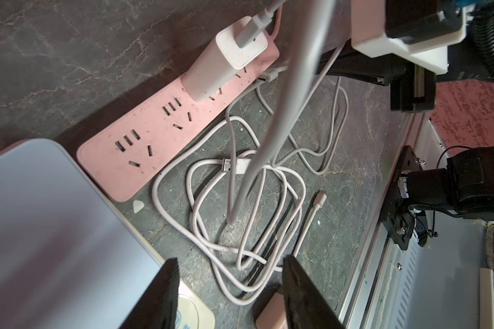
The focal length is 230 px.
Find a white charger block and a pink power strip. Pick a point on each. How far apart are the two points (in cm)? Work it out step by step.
White charger block: at (224, 58), depth ≈ 14.7 cm
Pink power strip: at (131, 149), depth ≈ 15.9 cm
Offset in the image plane ≈ 8.5 cm
Depth offset = 15.9 - 14.7 = 1.2 cm
Distance = sqrt(offset in the image plane^2 + depth offset^2) = sqrt(8.5^2 + 1.2^2) = 8.6 cm
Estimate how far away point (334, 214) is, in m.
0.306
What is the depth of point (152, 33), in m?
0.219
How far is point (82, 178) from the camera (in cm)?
13.5
